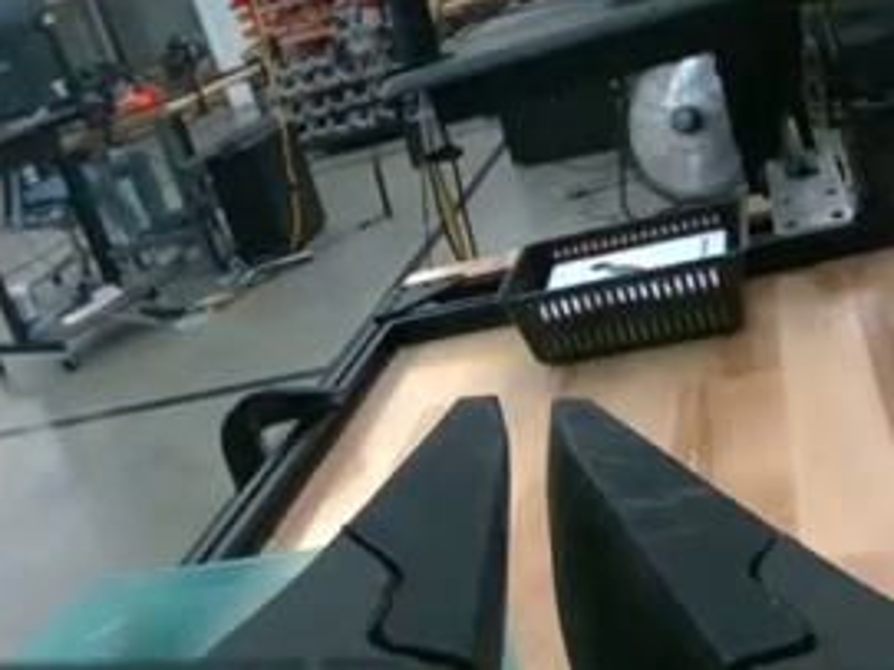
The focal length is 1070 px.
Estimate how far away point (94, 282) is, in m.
4.391
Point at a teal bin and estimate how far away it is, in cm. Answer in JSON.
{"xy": [150, 615], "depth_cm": 41.3}
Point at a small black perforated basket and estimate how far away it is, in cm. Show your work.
Pixel: (671, 301)
Opposite edges: (507, 307), (741, 264)
Apparent size = √((741 - 507)² + (307 - 264)²) = 238 px
Real size ≈ 13.9 cm
Depth = focal length · real size / apparent size = 1070 · 13.9 / 238 = 62.5 cm
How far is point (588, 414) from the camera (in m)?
0.101
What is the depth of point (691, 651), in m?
0.064
